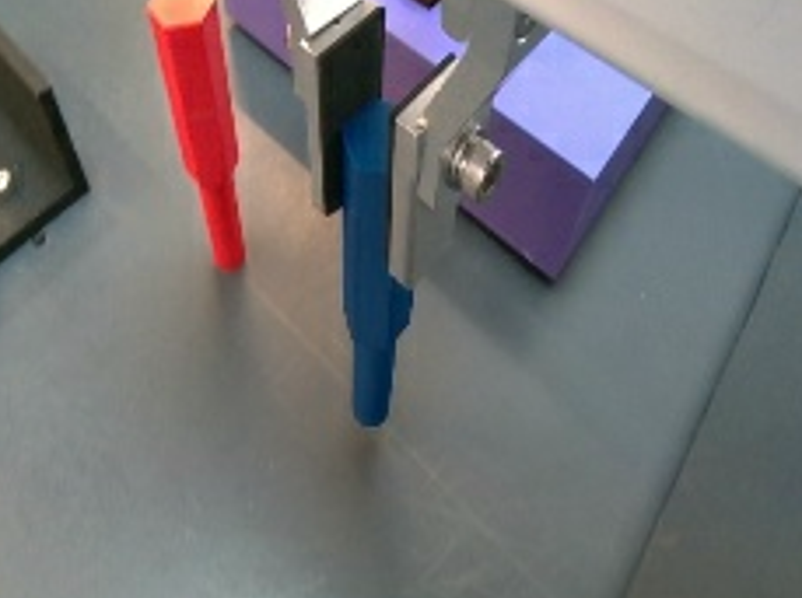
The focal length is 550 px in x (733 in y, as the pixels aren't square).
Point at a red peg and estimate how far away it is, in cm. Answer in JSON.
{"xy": [183, 19], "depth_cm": 17.4}
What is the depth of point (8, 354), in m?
0.236
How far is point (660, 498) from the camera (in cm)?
21.6
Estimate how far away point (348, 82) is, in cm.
13.8
